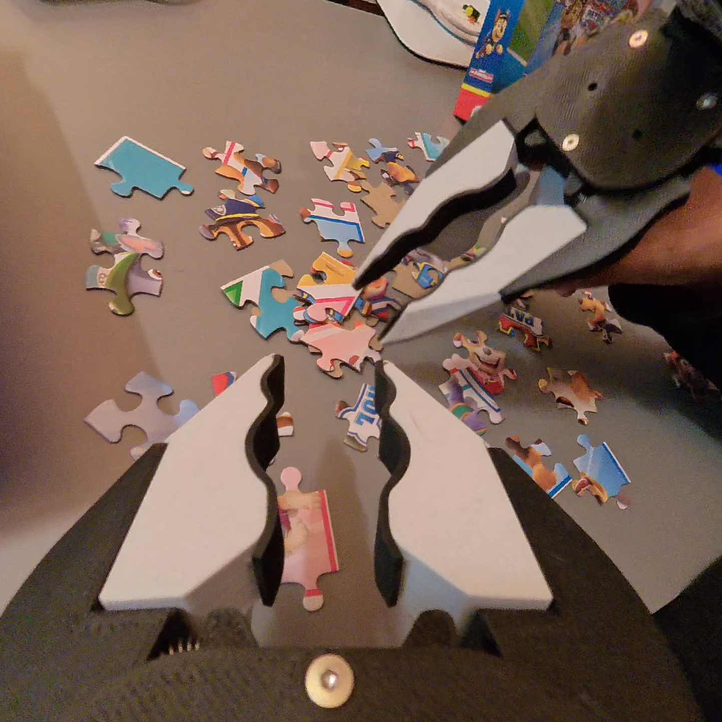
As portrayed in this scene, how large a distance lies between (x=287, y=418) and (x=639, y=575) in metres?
0.236

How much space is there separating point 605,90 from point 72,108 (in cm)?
28.0

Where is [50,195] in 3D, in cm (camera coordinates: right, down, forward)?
(-16.5, -8.6, 21.5)

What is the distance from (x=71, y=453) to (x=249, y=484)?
4.98 inches

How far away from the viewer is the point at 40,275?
0.191 metres

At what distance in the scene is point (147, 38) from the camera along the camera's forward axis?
30.5cm

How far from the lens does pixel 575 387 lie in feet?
1.005

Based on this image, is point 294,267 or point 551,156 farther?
point 294,267

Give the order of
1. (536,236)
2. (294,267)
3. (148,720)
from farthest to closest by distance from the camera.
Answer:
(294,267)
(536,236)
(148,720)

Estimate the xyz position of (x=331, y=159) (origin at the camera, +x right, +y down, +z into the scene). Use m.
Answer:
(-0.024, -0.148, 0.322)

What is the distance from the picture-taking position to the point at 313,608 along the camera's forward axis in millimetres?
165

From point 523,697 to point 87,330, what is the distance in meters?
0.213

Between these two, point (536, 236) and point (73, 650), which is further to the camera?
point (536, 236)

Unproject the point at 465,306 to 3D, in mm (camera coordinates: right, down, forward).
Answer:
(47, -24, 197)

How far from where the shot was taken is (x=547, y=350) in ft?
1.032

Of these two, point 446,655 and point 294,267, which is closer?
point 446,655

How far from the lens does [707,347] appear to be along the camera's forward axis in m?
0.268

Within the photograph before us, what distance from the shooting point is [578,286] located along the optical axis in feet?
0.754

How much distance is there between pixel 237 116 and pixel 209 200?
8.7 centimetres

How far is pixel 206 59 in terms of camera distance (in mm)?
321

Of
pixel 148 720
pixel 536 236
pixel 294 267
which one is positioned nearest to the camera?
pixel 148 720

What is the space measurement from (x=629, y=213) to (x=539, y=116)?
0.193 ft

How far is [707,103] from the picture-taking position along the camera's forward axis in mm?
166
